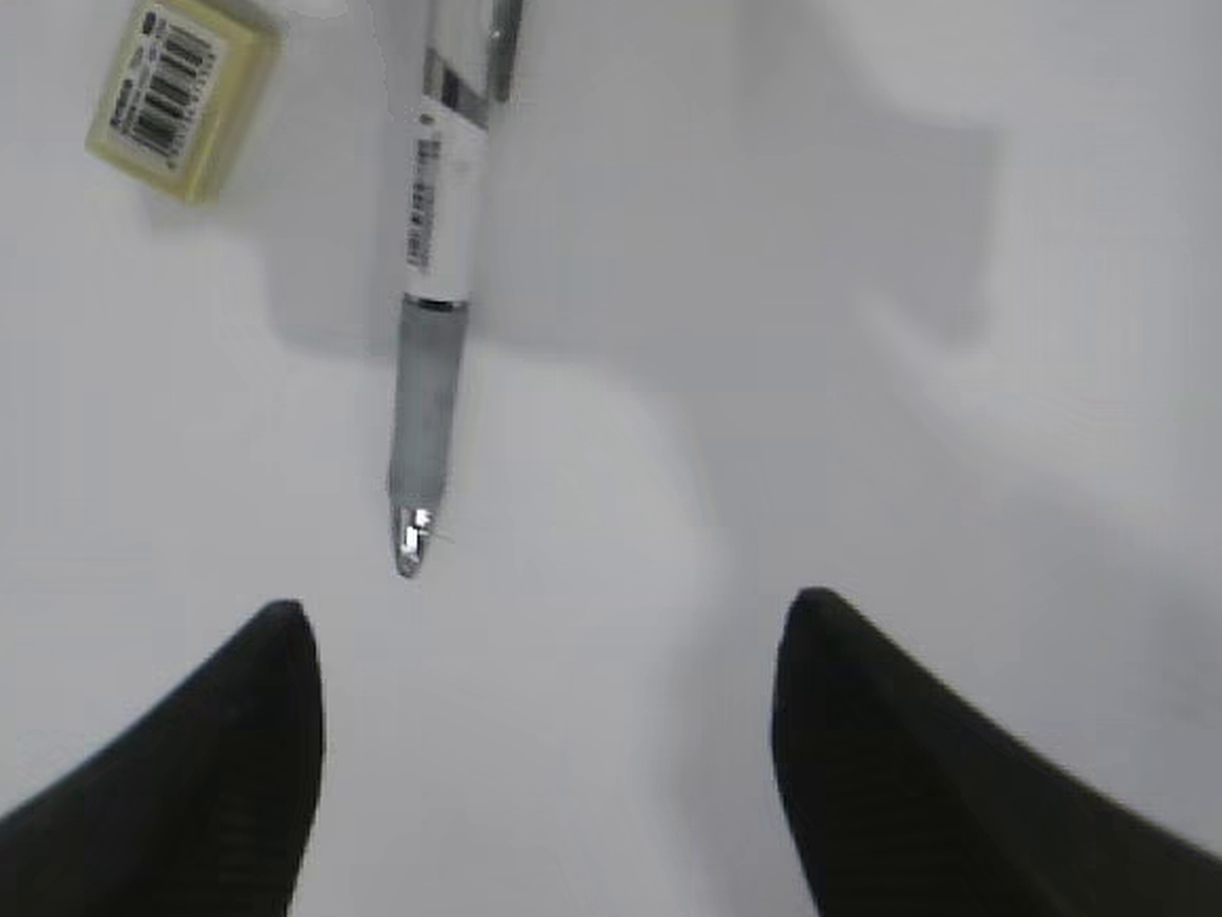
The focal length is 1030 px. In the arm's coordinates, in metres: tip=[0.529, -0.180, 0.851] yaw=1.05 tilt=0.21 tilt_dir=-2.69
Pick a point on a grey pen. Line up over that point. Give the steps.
Grey pen: pixel (435, 283)
Going straight down, the gripper lands at: (613, 467)
Offset right in the image ≈ -0.030 m
Offset up in the image ≈ 0.035 m
Image right, in the arm's axes = (cos(yaw), sin(yaw)) = (cos(1.05), sin(1.05)) = (0.498, 0.867)
Image up, in the arm's axes = (-sin(yaw), cos(yaw)) = (-0.867, 0.498)
Move = offset right × image right + offset up × image up = -0.030 × (0.498, 0.867) + 0.035 × (-0.867, 0.498) = (-0.045, -0.009) m
New position = tip + move = (0.529, -0.180) + (-0.045, -0.009) = (0.484, -0.189) m
Length of the move = √((-0.045)² + (-0.009)²) = 0.046 m
Lined up before the move (within 0.02 m)? 0.046 ≥ 0.02, so no
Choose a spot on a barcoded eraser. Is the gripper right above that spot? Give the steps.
Barcoded eraser: pixel (184, 89)
Going straight down, the gripper lands at: (613, 467)
Offset right in the image ≈ -0.070 m
Offset up in the image ≈ 0.066 m
Image right, in the arm's axes = (cos(yaw), sin(yaw)) = (cos(1.05), sin(1.05)) = (0.498, 0.867)
Image up, in the arm's axes = (-sin(yaw), cos(yaw)) = (-0.867, 0.498)
Move = offset right × image right + offset up × image up = -0.070 × (0.498, 0.867) + 0.066 × (-0.867, 0.498) = (-0.092, -0.028) m
New position = tip + move = (0.529, -0.180) + (-0.092, -0.028) = (0.437, -0.208) m
Length of the move = √((-0.092)² + (-0.028)²) = 0.096 m
Lined up (within 0.02 m)? 0.096 ≥ 0.02, so no
